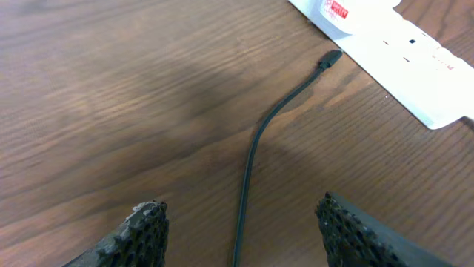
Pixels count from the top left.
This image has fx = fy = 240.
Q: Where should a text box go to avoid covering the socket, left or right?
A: Left.
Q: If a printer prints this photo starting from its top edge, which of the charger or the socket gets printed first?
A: The socket.
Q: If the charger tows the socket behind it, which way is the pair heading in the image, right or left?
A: Left.
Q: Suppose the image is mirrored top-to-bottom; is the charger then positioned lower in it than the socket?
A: No.
